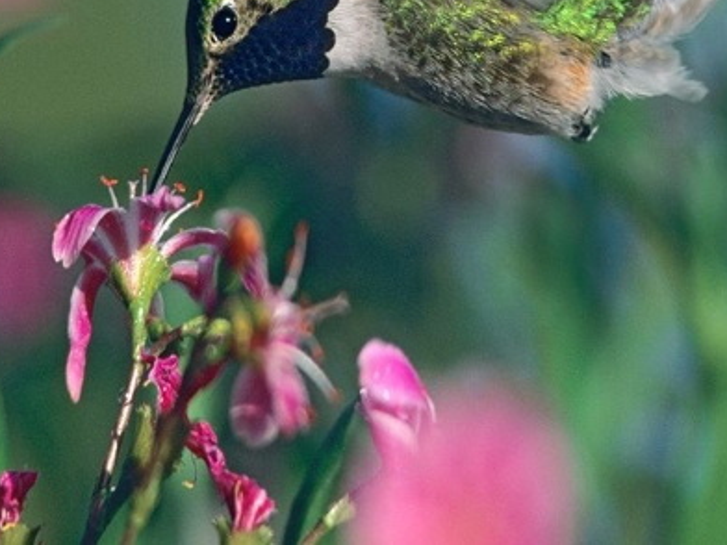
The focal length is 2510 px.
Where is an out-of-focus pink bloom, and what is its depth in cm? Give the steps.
Position in the image: (275, 343)
Endpoints: (251, 215), (277, 434)
Apparent span = √((277 - 251)² + (434 - 215)²) = 221 px
Real span ≈ 2.2 cm
Distance from the camera = focal length · real span / apparent span = 2510 · 2.2 / 221 = 25.0 cm
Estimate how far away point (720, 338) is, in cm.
36.5
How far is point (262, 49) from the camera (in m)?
0.267
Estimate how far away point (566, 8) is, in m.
0.294
